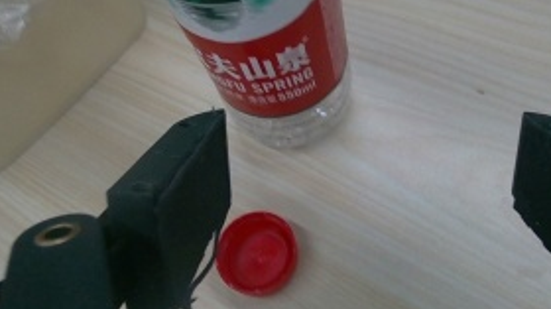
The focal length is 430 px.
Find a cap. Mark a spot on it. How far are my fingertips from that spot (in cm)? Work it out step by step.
Where the fingertips would meet: at (367, 132), depth ≈ 11.2 cm
Cap: at (256, 252), depth ≈ 18.0 cm
Forward = object depth - fingertip depth = 18.0 - 11.2 = 6.8 cm
Right of the fingertips ≈ -4.1 cm
Down from the fingertips ≈ 5.5 cm
Total distance = √(forward² + right² + down²) = √(6.8² + (-4.1)² + 5.5²) = 9.7 cm
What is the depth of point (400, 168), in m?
0.199
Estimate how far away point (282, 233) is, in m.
0.180
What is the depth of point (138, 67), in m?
0.248
